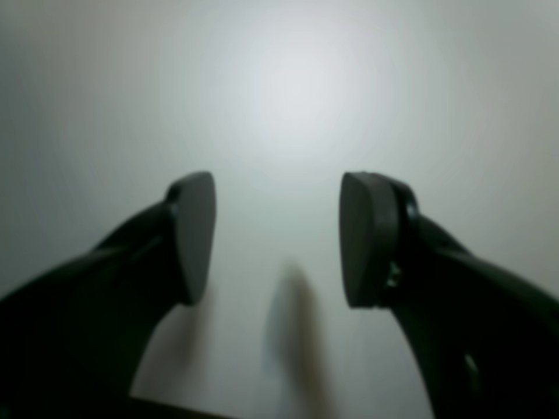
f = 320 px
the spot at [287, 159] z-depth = 7.4 inches
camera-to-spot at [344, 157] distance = 7.4 inches
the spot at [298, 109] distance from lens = 7.6 inches
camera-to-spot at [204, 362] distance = 6.9 inches
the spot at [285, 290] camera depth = 7.0 inches
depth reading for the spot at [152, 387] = 6.8 inches
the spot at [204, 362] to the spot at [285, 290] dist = 2.4 inches
